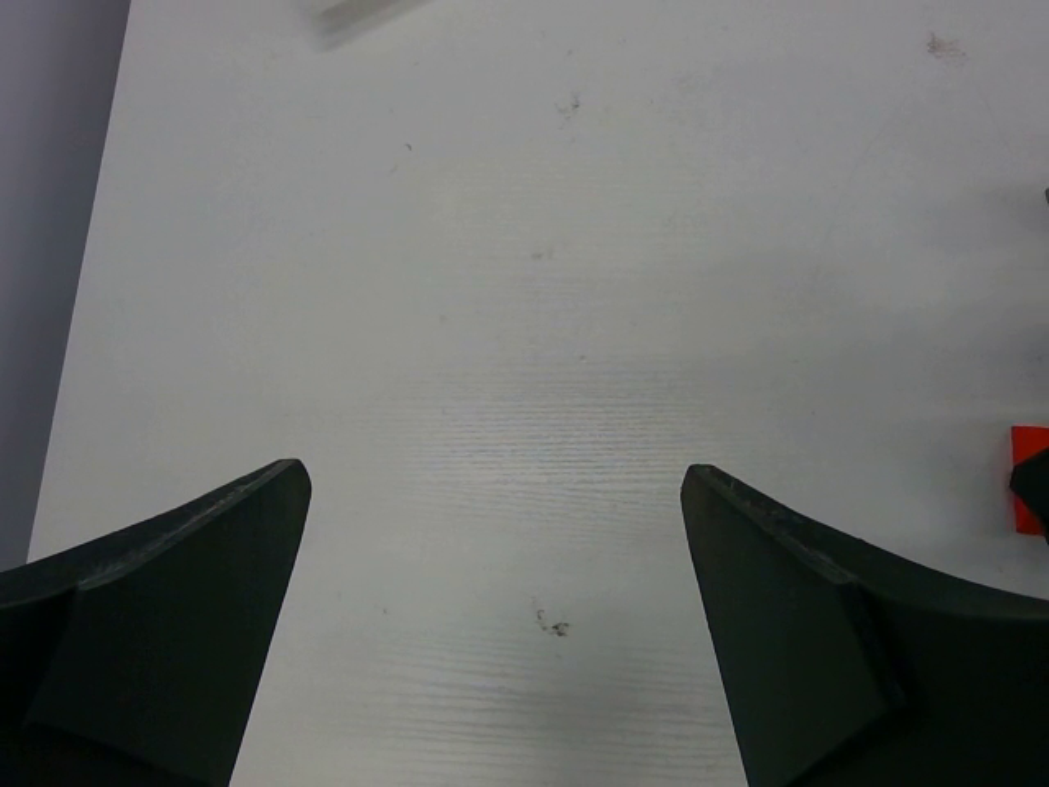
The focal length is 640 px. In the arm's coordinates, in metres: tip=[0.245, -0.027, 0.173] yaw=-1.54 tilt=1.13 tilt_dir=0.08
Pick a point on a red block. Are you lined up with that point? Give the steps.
Red block: pixel (1030, 438)
Spot straight below the gripper: (544, 522)
Offset right in the image: about 0.220 m
Offset up in the image: about 0.034 m
Image right, in the arm's axes = (cos(yaw), sin(yaw)) = (cos(-1.54), sin(-1.54)) = (0.031, -1.000)
Image up, in the arm's axes = (-sin(yaw), cos(yaw)) = (1.000, 0.031)
Move = offset right * image right + offset up * image up = 0.220 * (0.031, -1.000) + 0.034 * (1.000, 0.031) = (0.041, -0.219) m
Goal = tip + move = (0.245, -0.027) + (0.041, -0.219) = (0.286, -0.246) m
Length of the move = sqrt(0.041^2 + (-0.219)^2) = 0.223 m
Lined up (within 0.02 m)? 0.223 >= 0.02, so no
